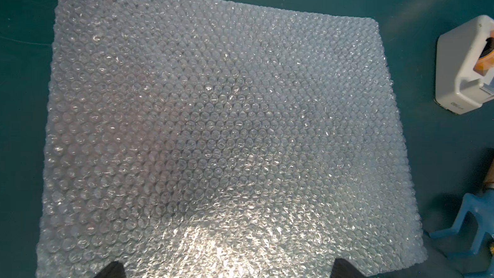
Q: Would the hand remain short of the bubble wrap at pixel (207,135) following a 0.06 m forward move along its axis?
A: Yes.
Q: Robot self-check: advance 0.09 m in gripper direction; still short of the tape dispenser at pixel (464,70)?
A: Yes.
Q: Left of the end effector or right of it, where's the tape dispenser at pixel (464,70)?
A: right
Q: Measure how far the tape dispenser at pixel (464,70) sits above or below the gripper's centerline in the wrist view. Answer in m.
A: 0.034 up
Q: The bubble wrap at pixel (207,135) right of the gripper?
A: No.
